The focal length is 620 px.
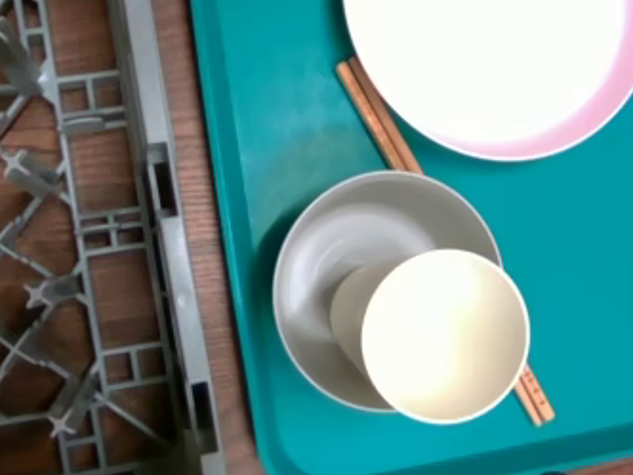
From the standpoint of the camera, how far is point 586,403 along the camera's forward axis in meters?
0.395

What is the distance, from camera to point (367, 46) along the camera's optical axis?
34.7cm

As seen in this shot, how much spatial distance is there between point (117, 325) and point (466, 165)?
0.719 feet

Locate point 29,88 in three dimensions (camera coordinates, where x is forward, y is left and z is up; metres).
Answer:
(0.297, 0.143, 0.074)

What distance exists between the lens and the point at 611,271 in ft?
1.318

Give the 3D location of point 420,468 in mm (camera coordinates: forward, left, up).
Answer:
(365, -60, -135)

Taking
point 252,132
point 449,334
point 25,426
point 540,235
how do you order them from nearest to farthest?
1. point 449,334
2. point 25,426
3. point 252,132
4. point 540,235

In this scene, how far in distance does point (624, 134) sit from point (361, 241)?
180 mm

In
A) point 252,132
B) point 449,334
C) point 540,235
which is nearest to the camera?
point 449,334

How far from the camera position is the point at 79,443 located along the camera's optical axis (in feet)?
0.994

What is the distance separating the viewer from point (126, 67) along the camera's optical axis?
26.8 centimetres

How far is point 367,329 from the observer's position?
0.878ft

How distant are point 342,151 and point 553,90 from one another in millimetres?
131

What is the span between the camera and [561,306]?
393 mm

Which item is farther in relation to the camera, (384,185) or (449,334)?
(384,185)

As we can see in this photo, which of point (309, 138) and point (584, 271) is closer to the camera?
point (309, 138)

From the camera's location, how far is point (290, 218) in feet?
1.148

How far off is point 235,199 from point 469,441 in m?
0.199

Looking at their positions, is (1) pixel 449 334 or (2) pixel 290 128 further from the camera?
(2) pixel 290 128

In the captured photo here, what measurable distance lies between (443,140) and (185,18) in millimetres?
155

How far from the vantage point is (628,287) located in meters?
0.404

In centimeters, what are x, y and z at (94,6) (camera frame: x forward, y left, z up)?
(32.3, 11.8, 12.3)

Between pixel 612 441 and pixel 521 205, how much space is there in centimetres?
15.3
